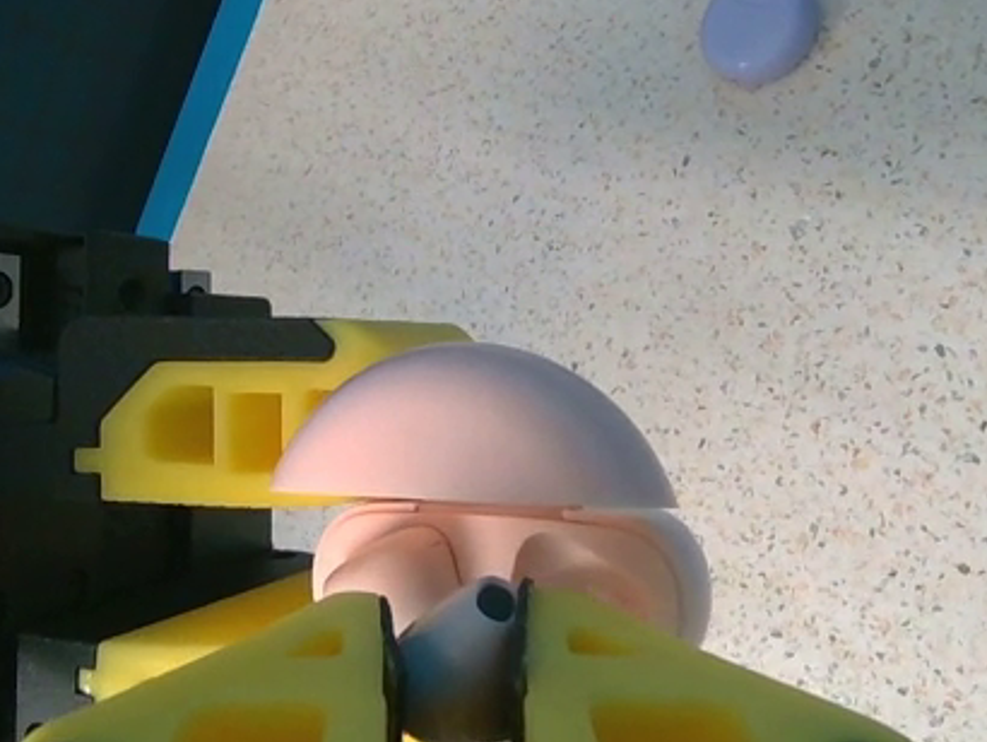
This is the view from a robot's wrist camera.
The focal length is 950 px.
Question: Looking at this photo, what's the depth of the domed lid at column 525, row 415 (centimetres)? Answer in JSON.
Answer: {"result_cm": 11.1}

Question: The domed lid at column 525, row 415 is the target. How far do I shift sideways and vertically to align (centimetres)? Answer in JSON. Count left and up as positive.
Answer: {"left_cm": -0.8, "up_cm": 1.0}

